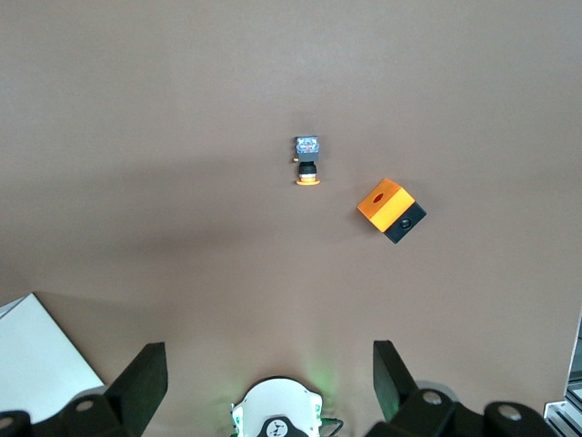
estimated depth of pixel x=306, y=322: 0.69 meters
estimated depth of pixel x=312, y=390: 0.74 meters
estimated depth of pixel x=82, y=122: 0.53 meters
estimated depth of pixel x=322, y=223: 0.62 meters
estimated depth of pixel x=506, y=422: 0.09 meters
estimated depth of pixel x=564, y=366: 0.79 meters
